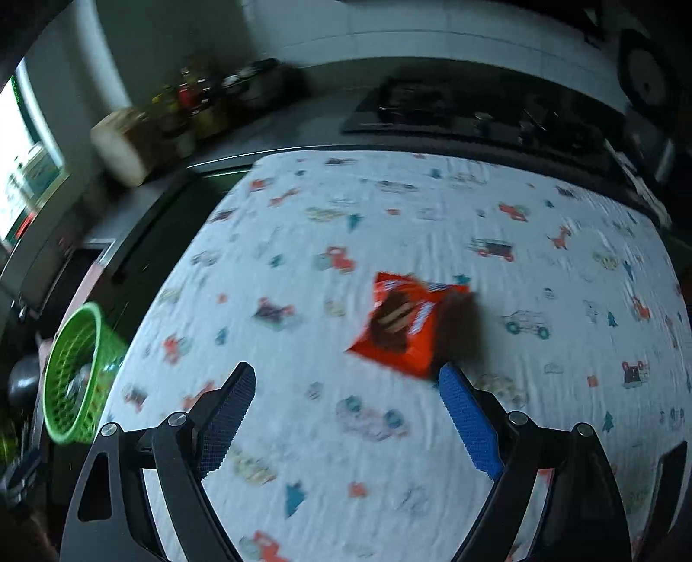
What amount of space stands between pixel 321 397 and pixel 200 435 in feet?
0.465

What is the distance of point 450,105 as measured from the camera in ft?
1.583

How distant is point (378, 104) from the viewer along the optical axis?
548 millimetres

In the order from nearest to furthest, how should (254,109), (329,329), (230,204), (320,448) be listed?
(320,448) → (329,329) → (230,204) → (254,109)

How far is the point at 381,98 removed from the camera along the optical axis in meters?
0.538

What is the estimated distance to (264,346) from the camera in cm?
23.3

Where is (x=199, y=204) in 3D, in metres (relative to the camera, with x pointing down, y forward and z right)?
(-0.265, 0.667, -0.429)

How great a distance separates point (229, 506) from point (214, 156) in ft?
2.457

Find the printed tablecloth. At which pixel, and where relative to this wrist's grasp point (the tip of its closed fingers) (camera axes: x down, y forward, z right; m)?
(389, 225), offset (-0.115, 0.163, 0.048)

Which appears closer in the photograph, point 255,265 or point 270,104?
point 255,265

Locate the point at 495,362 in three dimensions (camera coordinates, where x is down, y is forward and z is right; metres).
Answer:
(0.055, 0.187, 0.122)

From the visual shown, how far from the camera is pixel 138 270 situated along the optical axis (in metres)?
0.516

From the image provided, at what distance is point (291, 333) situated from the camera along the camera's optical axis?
0.777 ft

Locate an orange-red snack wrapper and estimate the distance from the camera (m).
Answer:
(406, 322), 0.181 m

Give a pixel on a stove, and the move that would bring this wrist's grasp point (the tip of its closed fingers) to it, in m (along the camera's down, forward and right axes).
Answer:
[467, 112], offset (-0.467, 0.342, 0.287)

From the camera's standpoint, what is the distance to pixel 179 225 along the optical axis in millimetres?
619

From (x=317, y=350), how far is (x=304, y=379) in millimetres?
27

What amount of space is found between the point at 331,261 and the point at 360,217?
0.240 ft

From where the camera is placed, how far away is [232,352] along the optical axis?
0.235 meters

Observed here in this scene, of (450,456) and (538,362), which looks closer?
(450,456)
